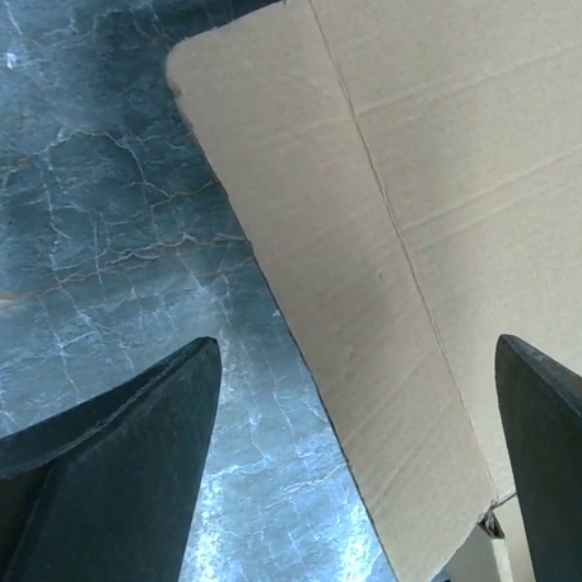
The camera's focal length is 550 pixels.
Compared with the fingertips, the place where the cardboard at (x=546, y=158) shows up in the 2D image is higher.
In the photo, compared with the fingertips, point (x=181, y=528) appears lower.
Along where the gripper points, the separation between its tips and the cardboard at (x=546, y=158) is 6 cm.
